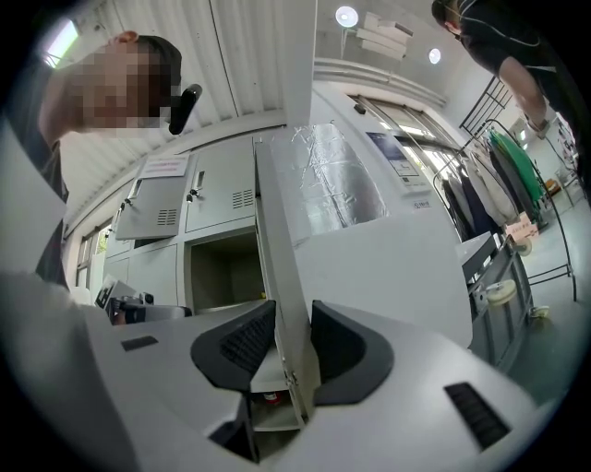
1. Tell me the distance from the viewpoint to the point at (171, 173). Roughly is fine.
Approximately 44 cm.
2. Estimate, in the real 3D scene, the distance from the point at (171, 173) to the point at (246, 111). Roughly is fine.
Approximately 131 cm.
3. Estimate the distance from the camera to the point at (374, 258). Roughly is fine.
Approximately 30 cm.
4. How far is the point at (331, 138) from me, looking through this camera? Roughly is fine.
Approximately 64 cm.
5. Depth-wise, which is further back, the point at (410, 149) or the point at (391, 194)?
The point at (410, 149).
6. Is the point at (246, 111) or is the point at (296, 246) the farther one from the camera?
The point at (246, 111).
